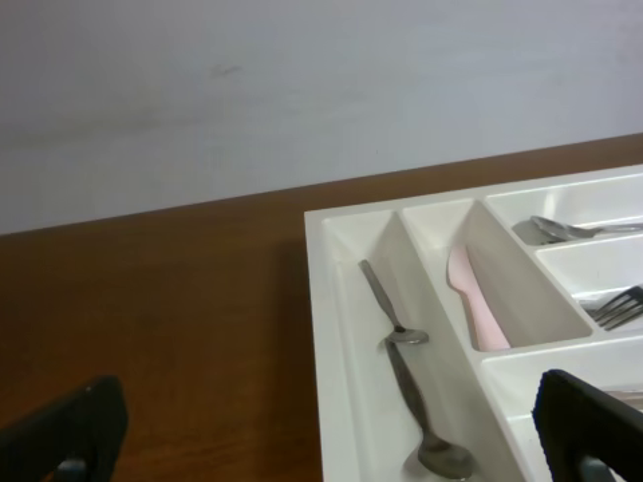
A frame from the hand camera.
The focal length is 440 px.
<question>What margin of depth does the surface at (x=225, y=316) have over the surface at (x=529, y=324)? Roughly is fine.</question>
<answer>75 millimetres</answer>
<question>Where along the depth axis is the pale wall at (x=304, y=81), counting from the camera? Roughly is fine.</question>
<answer>570 millimetres</answer>
